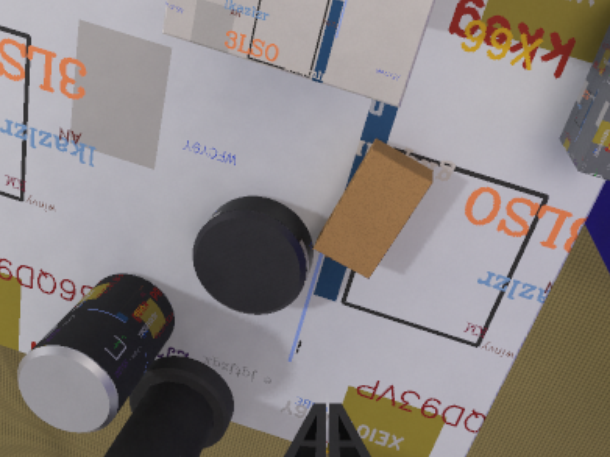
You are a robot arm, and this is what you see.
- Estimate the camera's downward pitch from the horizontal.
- 63°
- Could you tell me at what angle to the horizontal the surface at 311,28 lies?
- 0°
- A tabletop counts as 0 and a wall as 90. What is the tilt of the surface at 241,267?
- 0°
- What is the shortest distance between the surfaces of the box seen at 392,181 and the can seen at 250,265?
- 5 millimeters
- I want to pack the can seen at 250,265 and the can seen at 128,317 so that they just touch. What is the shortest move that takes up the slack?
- 52 millimeters
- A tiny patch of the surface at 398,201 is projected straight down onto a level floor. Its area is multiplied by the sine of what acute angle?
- 90°
